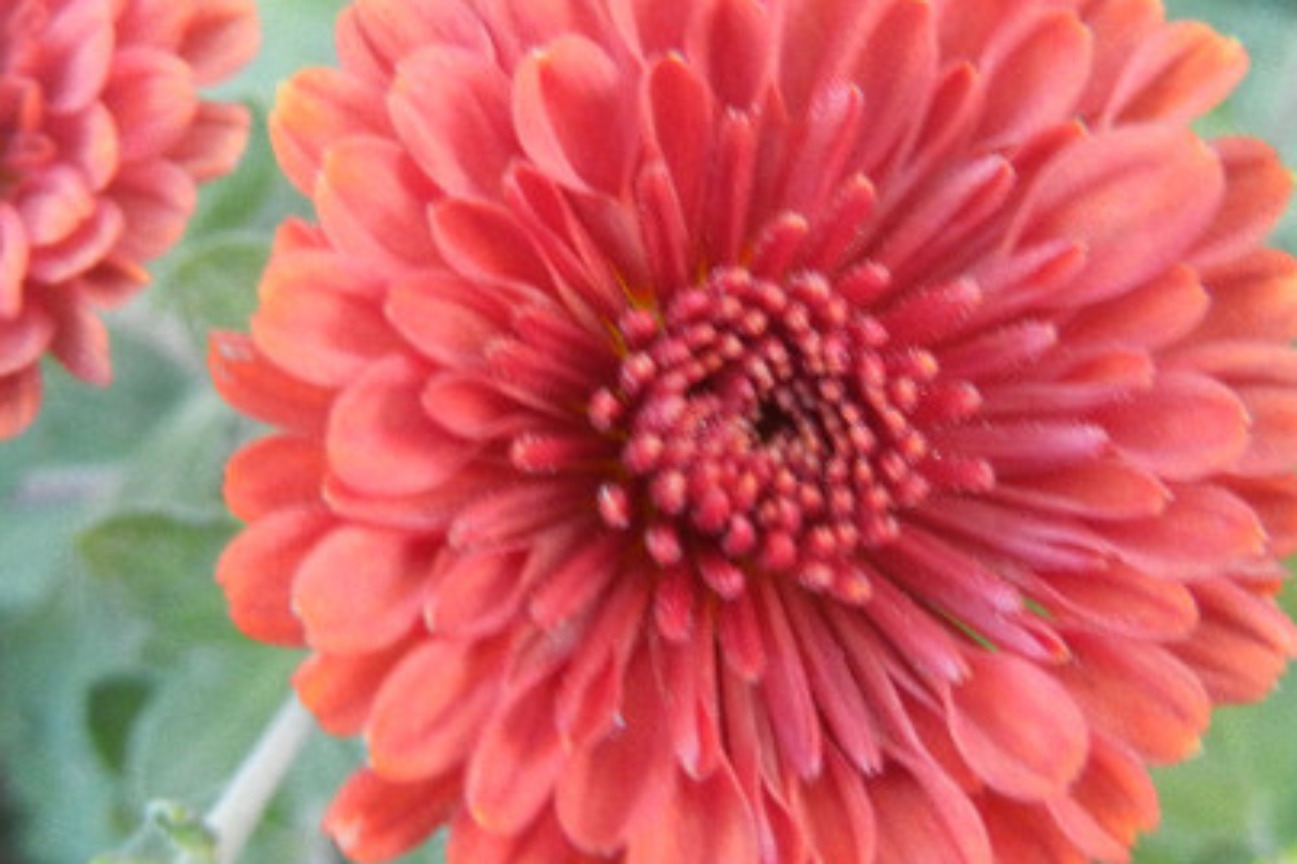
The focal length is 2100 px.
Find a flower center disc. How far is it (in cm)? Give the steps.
Position in the image: (765, 432)
Opposite edges: (598, 393), (935, 480)
Size in the image = √((935 - 598)² + (480 - 393)²) = 348 px
Actual size ≈ 1.6 cm
Depth = focal length · actual size / size in the image = 2100 · 1.6 / 348 = 9.7 cm
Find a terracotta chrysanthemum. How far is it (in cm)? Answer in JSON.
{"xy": [772, 415], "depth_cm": 9.8}
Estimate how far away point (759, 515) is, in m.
0.094
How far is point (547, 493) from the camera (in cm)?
9.4
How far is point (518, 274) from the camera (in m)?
0.091
